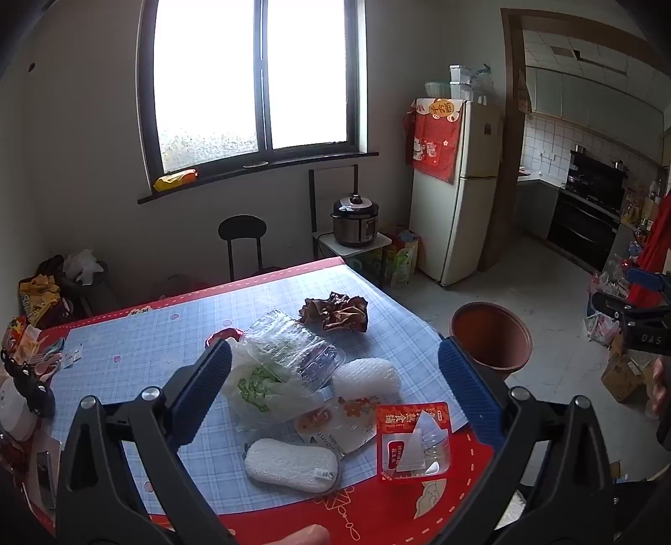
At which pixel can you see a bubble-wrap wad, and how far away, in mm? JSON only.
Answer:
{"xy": [365, 377], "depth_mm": 421}

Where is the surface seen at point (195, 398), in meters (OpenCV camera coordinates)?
(-0.050, 0.046, 0.073)

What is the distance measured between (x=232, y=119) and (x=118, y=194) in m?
0.783

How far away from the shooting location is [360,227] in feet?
4.799

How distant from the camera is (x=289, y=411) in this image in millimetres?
386

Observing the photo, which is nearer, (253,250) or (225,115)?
(225,115)

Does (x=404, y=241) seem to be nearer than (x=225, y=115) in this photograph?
No

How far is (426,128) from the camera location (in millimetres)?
1524

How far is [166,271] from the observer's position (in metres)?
1.298

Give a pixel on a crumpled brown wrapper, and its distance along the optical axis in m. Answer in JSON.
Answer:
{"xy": [336, 312], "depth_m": 0.583}

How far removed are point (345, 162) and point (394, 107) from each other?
0.594m

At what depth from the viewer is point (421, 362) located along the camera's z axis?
1.620ft

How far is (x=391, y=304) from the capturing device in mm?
638

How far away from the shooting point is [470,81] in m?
1.173

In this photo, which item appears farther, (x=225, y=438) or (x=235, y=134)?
(x=235, y=134)

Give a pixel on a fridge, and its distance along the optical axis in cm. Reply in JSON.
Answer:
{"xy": [457, 189], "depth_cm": 149.3}

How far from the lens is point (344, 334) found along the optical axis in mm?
582

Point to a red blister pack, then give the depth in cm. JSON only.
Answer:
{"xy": [413, 442], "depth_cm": 33.0}

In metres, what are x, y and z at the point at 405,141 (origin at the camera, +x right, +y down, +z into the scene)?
(0.542, -0.982, 1.776)

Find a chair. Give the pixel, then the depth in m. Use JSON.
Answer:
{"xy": [243, 228], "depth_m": 1.158}

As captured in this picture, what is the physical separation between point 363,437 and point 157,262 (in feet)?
4.665

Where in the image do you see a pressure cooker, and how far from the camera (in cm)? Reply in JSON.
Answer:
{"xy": [357, 222], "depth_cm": 144.4}

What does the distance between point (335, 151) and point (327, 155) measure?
3.72 inches
